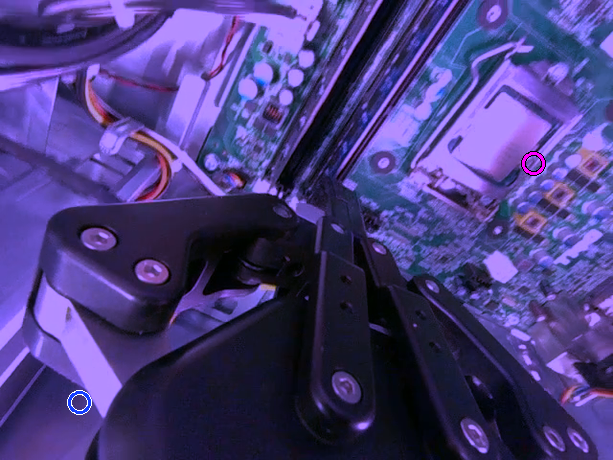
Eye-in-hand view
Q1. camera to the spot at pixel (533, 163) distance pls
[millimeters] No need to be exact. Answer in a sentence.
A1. The camera is separated from the spot at pixel (533, 163) by 178 mm.

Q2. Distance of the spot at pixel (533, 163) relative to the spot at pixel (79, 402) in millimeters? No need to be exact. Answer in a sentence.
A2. The real-world distance between the spot at pixel (79, 402) and the spot at pixel (533, 163) is approximately 244 mm.

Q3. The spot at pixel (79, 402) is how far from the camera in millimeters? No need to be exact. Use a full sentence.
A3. The camera's distance to the spot at pixel (79, 402) comes out to 180 mm.

